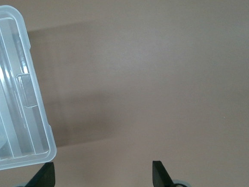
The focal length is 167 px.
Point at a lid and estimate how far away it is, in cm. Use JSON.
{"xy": [6, 86], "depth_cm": 49.6}
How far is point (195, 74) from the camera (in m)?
0.591
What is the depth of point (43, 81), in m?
0.589
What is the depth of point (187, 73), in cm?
59.0
